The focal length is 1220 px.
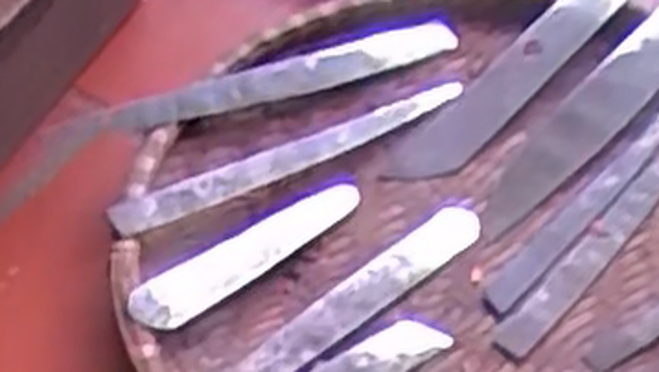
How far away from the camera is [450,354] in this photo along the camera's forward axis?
51.4 cm

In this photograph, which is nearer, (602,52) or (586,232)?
(586,232)

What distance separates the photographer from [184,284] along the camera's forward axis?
0.50m

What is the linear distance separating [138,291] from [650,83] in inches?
10.74

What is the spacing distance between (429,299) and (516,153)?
0.09 m

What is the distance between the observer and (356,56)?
612mm

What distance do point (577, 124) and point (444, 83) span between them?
69 mm

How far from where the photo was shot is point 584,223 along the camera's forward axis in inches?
21.76

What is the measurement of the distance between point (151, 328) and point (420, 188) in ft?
0.49

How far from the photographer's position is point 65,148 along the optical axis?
0.56 metres

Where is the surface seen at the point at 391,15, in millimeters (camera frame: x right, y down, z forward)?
(30, -83, 607)

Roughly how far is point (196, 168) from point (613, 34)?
0.714 feet

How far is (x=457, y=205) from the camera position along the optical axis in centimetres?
56.1

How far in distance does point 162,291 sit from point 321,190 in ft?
0.34

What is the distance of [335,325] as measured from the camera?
20.30 inches

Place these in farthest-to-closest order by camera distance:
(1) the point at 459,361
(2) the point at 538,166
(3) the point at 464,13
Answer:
(3) the point at 464,13 > (2) the point at 538,166 > (1) the point at 459,361

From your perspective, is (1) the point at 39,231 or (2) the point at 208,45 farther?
(2) the point at 208,45

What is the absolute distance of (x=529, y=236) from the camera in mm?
549

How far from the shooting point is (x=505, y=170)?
22.60 inches

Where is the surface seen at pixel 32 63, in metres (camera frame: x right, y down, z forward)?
(-0.138, -0.056, 0.566)

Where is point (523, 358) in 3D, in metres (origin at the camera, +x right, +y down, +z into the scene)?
(0.082, 0.073, 0.512)

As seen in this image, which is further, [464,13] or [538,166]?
[464,13]

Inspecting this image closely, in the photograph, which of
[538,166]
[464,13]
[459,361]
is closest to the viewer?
[459,361]
